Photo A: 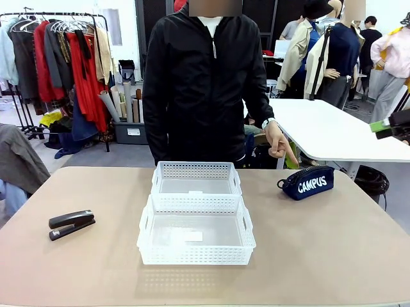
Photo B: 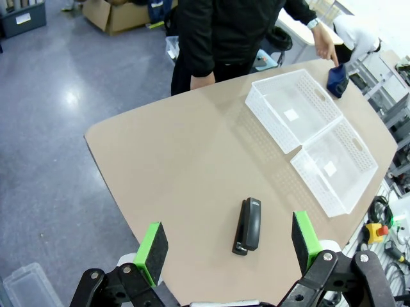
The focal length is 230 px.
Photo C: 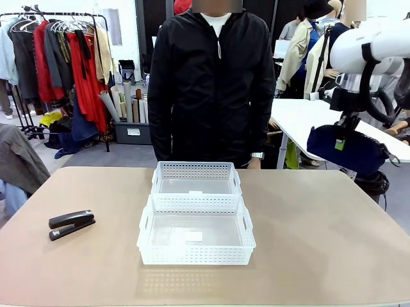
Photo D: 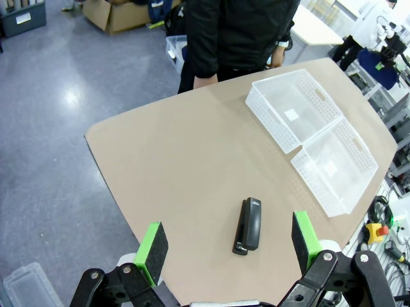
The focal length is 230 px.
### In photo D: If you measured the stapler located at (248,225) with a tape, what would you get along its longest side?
123 millimetres

